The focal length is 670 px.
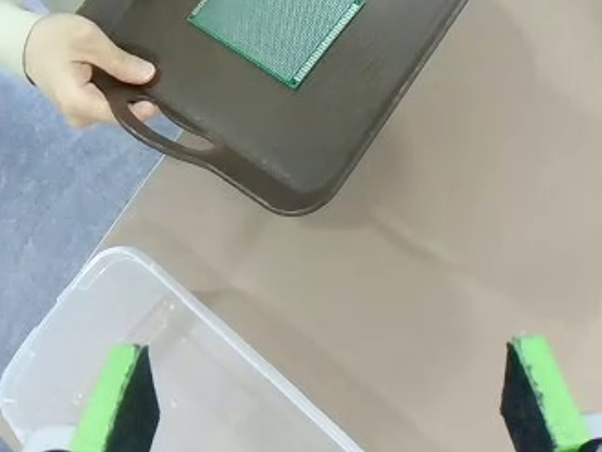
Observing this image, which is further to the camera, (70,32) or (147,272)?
(147,272)

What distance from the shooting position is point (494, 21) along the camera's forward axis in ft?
2.053

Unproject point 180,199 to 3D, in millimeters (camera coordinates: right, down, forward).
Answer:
(-122, -26, 666)

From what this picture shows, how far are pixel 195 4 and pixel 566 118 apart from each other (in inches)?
13.93

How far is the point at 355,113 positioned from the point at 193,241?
267mm

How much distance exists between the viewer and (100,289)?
22.87 inches

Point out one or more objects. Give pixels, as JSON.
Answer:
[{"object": "clear box", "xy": [202, 440]}]

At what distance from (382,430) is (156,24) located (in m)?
0.395

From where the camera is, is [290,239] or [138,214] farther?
[138,214]

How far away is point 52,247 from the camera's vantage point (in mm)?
1667

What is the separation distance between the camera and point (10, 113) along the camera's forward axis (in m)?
1.828

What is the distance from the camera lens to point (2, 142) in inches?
70.94

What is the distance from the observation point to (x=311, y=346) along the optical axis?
1.958ft

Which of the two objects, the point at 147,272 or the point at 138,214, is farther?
the point at 138,214

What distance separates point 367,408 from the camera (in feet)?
1.872

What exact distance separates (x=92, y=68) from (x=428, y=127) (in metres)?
0.314

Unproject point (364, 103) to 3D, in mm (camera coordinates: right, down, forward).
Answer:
(43, -83, 444)

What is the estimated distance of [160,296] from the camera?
64.2 centimetres
